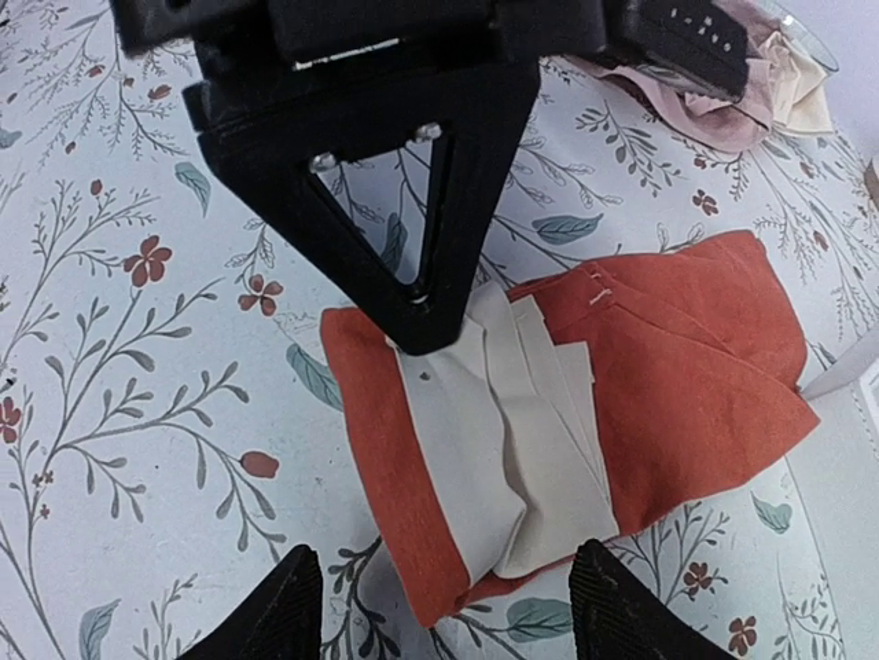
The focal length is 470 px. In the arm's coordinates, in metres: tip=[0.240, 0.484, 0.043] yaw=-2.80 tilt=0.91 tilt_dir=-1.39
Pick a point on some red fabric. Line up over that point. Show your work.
Red fabric: pixel (694, 336)
Where the gripper would land: (446, 566)
Offset right in the picture ≈ 0.093 m
Offset up in the picture ≈ 0.067 m
Picture right, in the arm's axes = (cos(yaw), sin(yaw)) = (cos(-2.80), sin(-2.80)) = (-0.942, -0.335)
Picture up, in the arm's axes = (-sin(yaw), cos(yaw)) = (0.335, -0.942)
Move = offset right × picture right + offset up × picture up = 0.093 × (-0.942, -0.335) + 0.067 × (0.335, -0.942) = (-0.065, -0.094) m
Goal = tip + move = (0.240, 0.484) + (-0.065, -0.094) = (0.175, 0.390) m
Distance to move = √((-0.065)² + (-0.094)²) = 0.114 m
Lined up already (within 0.02 m)? 0.114 ≥ 0.02, so no
